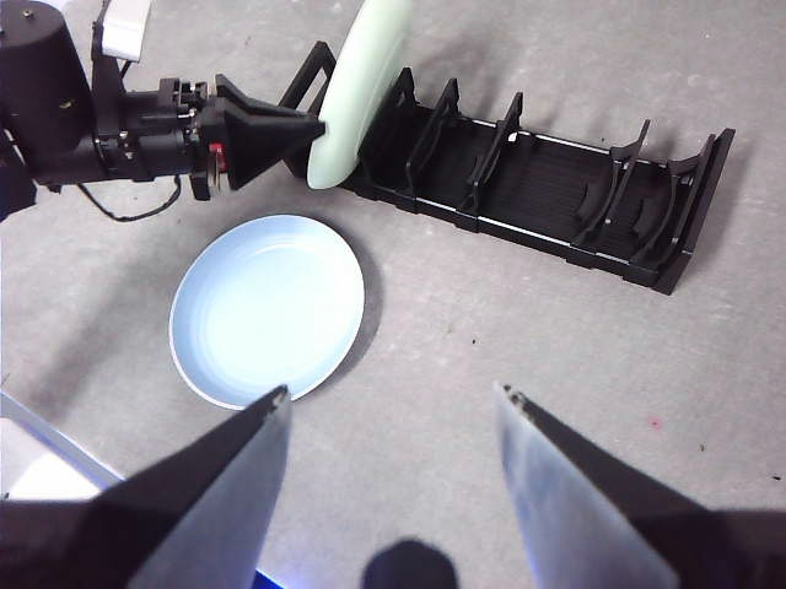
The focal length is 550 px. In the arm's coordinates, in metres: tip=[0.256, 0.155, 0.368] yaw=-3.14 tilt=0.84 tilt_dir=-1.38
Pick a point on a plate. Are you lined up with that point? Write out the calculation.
Plate: at (355, 85)
Where the gripper would land, going straight down: (486, 511)
Gap right in the image ≈ -0.074 m
Gap up in the image ≈ 0.290 m
Image right, in the arm's axes = (cos(yaw), sin(yaw)) = (cos(-3.14), sin(-3.14)) = (-1.000, -0.002)
Image up, in the arm's axes = (-sin(yaw), cos(yaw)) = (0.002, -1.000)
Move = gap right · image right + gap up · image up = -0.074 · (-1.000, -0.002) + 0.290 · (0.002, -1.000) = (0.075, -0.290) m
Target = tip + move = (0.256, 0.155) + (0.075, -0.290) = (0.331, -0.135) m
Length of the move = √(0.075² + (-0.290)²) = 0.300 m
Lined up (within 0.02 m)? 0.300 ≥ 0.02, so no
